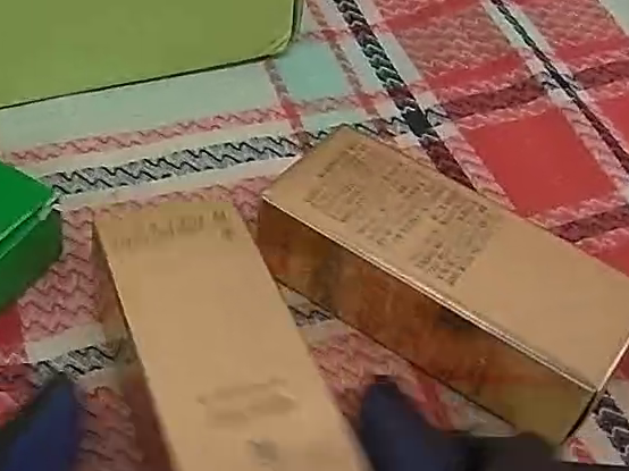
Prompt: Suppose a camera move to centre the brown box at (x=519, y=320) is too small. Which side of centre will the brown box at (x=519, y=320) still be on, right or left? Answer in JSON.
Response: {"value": "right"}

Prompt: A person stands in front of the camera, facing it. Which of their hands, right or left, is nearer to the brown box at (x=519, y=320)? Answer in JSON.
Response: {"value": "left"}

